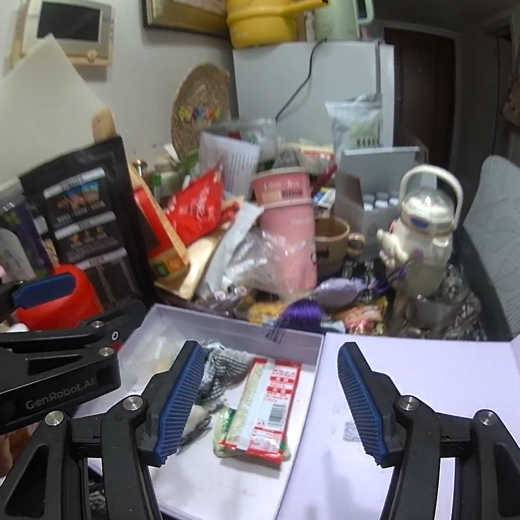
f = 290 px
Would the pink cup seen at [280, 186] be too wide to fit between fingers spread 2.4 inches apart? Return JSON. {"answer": false}
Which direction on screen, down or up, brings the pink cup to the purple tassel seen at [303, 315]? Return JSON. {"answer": "down"}
